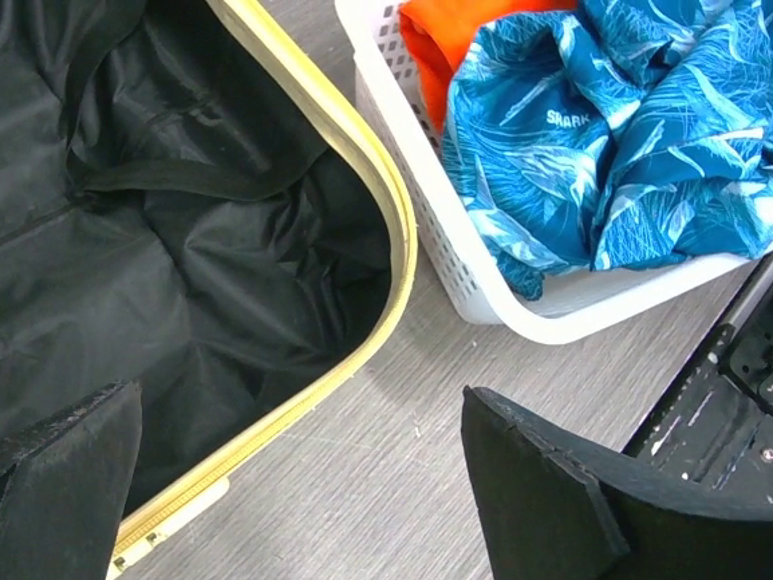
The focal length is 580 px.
The gap between the jaw tips and the blue towel near (x=646, y=113) is about 11 in.
Relative to the gripper, the luggage near (x=94, y=184) is on the left.
The white perforated basket near (x=591, y=300) lies ahead of the gripper tips, along the gripper axis, by 6 in.
I need to move sideways to line up with the cloth near (x=433, y=39), and the move is 3 in to the right.
The lateral shift required before the jaws line up with the white perforated basket near (x=591, y=300) is 7 in to the right.
The fingertips would come level with the cloth near (x=433, y=39) after a forward move of 11 in.
The distance from the camera to the luggage near (x=94, y=184) is 14 in.
